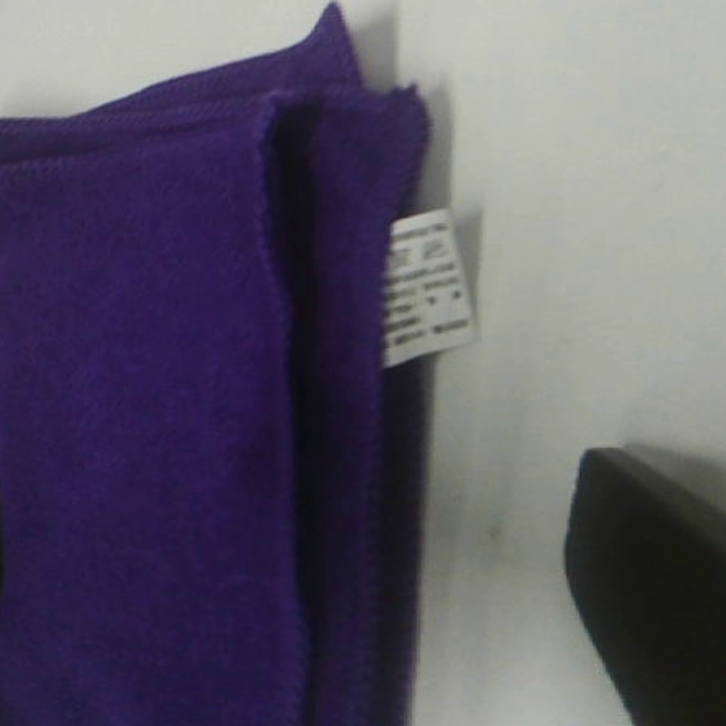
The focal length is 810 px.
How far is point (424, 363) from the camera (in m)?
0.17
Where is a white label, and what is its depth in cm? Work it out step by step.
Position in the image: (427, 292)
Edges: (413, 216), (430, 353)
Span in pixels = sqrt((430 - 413)^2 + (353 - 216)^2) = 138 px
Actual span: about 2.9 cm
Distance from the camera = focal length * actual span / span in pixels = 810 * 2.9 / 138 = 17.0 cm
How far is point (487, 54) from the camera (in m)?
0.17
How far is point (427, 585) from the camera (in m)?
0.16
